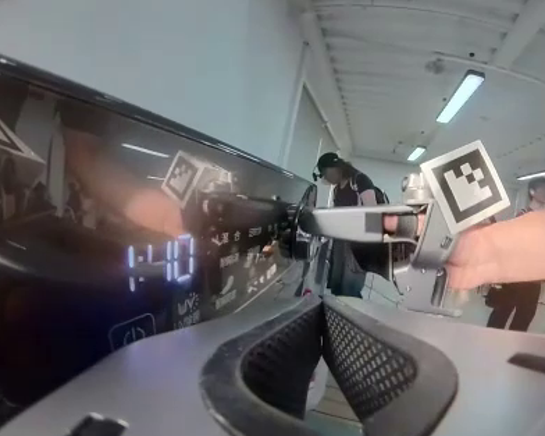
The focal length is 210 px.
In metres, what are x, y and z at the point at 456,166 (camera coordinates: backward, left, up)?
(-0.130, -0.153, 0.040)

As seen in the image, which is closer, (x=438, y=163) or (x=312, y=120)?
(x=438, y=163)

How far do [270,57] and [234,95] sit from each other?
0.507m

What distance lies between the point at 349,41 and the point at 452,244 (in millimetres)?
2795

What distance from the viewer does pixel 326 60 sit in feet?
7.040

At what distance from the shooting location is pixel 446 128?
295.9cm

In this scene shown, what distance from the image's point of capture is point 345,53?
209.1 centimetres

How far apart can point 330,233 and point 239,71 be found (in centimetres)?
126.7

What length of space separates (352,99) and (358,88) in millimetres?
442

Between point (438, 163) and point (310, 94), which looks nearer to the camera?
point (438, 163)

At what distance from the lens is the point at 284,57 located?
1.435 metres

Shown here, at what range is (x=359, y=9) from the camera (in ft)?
4.290

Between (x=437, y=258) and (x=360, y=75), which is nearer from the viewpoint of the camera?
(x=437, y=258)

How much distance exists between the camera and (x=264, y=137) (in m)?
1.568

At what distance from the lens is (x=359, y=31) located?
161.3 cm

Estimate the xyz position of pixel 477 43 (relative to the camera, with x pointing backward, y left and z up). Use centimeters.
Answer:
(-99.9, -195.1, 170.4)

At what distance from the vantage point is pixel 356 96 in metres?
3.120
